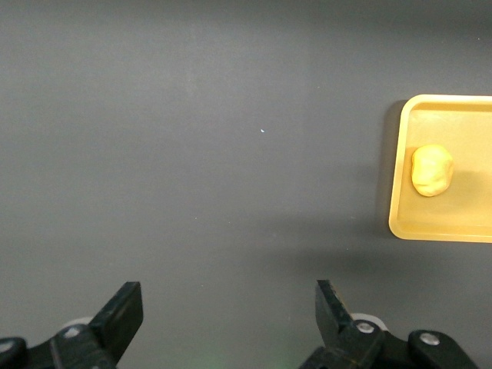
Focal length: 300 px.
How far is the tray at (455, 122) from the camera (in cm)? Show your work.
True size ~ 26.3 cm
Edge pixels: (440, 240), (444, 95)
Size in pixels = sqrt((444 - 440)**2 + (240 - 95)**2) = 145 px
Distance = focal length * true size / size in pixels = 300 * 26.3 / 145 = 54.4 cm
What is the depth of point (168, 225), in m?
0.603
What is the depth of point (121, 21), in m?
0.538
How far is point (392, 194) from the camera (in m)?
0.553
